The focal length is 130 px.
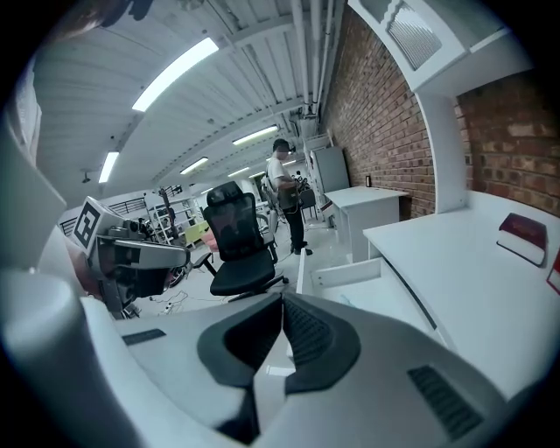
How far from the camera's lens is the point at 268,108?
2512mm

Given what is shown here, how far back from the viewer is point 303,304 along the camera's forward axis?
84 mm

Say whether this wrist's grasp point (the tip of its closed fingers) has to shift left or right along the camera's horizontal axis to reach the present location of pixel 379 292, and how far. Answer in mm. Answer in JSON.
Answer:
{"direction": "right", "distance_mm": 366}

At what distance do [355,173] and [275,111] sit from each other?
232.1 cm

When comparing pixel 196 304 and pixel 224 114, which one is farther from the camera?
pixel 224 114

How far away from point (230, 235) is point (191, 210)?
436.6 centimetres

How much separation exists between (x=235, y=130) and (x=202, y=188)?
2.622 m

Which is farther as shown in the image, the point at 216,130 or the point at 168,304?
the point at 216,130

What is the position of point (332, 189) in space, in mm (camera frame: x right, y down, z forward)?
(961, -696, 2362)

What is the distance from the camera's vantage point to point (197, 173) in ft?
14.028

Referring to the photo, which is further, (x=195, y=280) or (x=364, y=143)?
(x=195, y=280)

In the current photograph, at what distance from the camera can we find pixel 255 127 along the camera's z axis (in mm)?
3144

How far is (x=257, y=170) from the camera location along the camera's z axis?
430.4 cm

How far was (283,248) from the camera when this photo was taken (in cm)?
230.7

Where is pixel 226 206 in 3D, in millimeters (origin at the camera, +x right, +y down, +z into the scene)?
(-527, -192, 1201)

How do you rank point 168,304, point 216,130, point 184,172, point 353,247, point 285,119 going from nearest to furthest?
point 353,247 → point 168,304 → point 216,130 → point 285,119 → point 184,172

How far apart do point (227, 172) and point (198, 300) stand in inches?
164.52

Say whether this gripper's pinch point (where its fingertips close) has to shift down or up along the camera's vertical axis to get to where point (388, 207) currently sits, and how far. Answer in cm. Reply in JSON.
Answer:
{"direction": "up", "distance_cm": 20.2}

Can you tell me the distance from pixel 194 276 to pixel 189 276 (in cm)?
16.6

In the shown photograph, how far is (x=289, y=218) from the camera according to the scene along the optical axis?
1.837 m

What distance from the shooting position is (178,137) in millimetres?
2311

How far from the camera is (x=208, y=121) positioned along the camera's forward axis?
2270 mm

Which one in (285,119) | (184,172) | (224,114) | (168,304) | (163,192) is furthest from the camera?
(184,172)

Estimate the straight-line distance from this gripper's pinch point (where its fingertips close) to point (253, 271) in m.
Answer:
0.962

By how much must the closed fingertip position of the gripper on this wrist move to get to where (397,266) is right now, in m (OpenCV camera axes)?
(0.281, 0.042, 0.138)

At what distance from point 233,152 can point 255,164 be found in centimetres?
94.0

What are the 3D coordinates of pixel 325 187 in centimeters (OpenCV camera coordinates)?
(82.8, -72.9, 237.9)
